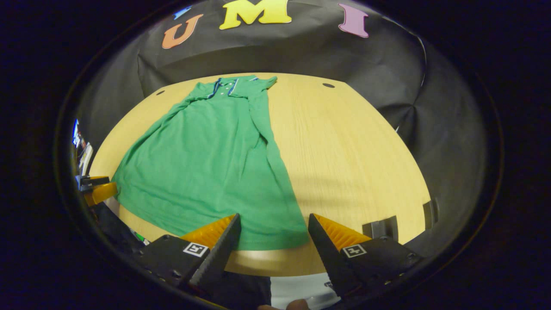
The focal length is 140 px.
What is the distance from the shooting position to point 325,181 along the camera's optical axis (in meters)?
0.197

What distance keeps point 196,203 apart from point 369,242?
202 millimetres

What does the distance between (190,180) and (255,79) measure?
47.5cm

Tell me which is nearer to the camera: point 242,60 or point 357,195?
point 357,195

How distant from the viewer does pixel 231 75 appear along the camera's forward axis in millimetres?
522

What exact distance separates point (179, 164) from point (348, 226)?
28.7cm

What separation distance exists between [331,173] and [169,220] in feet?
0.860

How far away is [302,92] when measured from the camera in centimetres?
39.2

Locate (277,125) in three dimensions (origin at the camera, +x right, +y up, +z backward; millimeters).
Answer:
(1, 78, -273)

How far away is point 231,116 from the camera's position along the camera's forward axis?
278 mm

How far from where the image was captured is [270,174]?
198mm

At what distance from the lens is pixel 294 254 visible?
12.8cm

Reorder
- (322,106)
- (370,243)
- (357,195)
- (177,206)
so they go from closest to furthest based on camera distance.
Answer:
(370,243) → (177,206) → (357,195) → (322,106)

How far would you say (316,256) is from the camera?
0.125 meters

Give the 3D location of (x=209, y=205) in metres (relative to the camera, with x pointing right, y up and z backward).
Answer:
(-0.090, -0.071, -0.160)

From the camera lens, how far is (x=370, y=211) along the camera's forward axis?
0.164 metres

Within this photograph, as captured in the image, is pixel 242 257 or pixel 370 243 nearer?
pixel 370 243

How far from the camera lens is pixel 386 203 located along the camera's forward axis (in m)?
0.170

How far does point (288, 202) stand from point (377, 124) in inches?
14.50

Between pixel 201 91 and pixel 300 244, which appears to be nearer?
pixel 300 244

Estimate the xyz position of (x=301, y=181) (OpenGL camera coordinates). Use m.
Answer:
(0.036, -0.037, -0.196)

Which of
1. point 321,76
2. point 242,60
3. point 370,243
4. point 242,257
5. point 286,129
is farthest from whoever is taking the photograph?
point 321,76

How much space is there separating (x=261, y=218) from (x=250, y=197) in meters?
0.035
